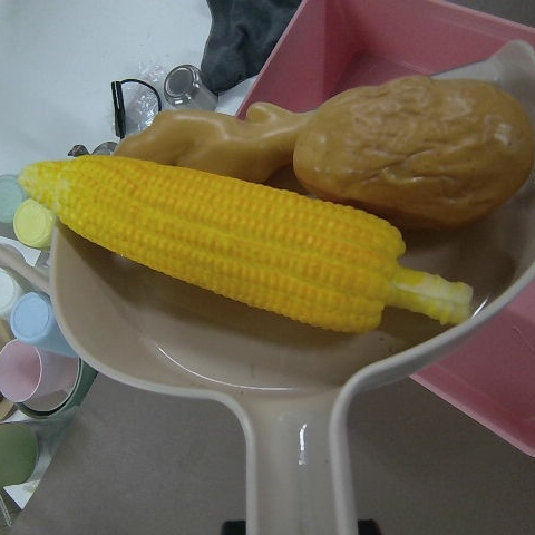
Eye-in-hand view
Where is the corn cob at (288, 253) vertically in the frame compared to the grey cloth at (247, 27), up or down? down
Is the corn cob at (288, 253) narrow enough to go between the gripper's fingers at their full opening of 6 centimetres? yes
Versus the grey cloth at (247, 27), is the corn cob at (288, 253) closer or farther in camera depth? closer
